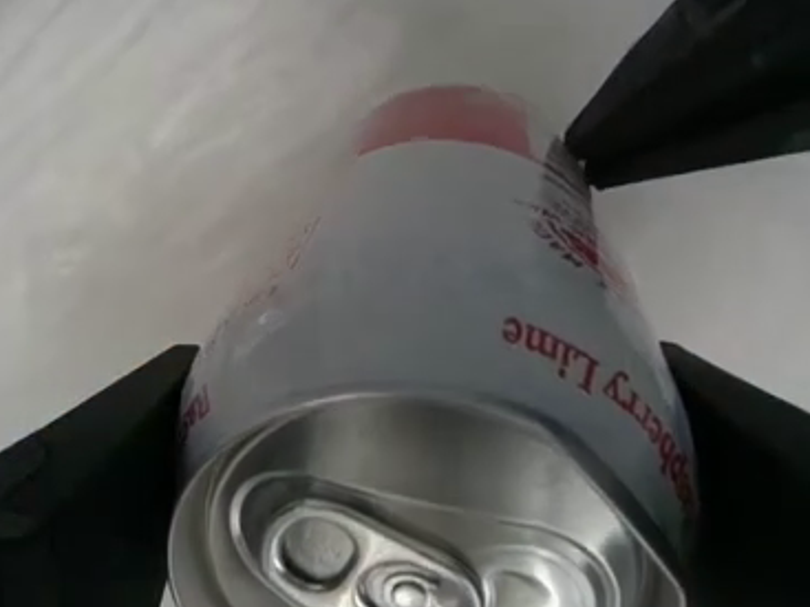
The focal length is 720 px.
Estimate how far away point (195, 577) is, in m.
0.088
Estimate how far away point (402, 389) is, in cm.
7.8
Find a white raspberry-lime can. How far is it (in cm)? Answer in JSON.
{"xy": [466, 376], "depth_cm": 7.9}
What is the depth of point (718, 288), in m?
0.249
